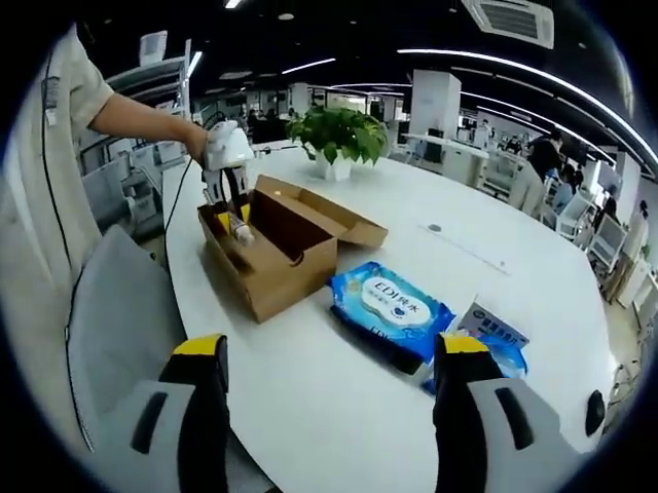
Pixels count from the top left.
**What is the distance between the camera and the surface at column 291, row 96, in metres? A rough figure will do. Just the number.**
5.15

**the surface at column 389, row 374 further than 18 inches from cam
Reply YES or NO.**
NO.

